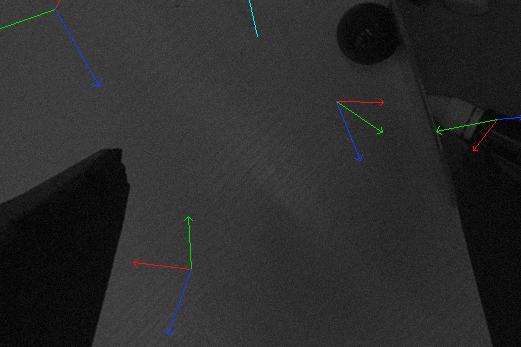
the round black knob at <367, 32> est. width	0.029 m
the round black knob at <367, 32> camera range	0.283 m
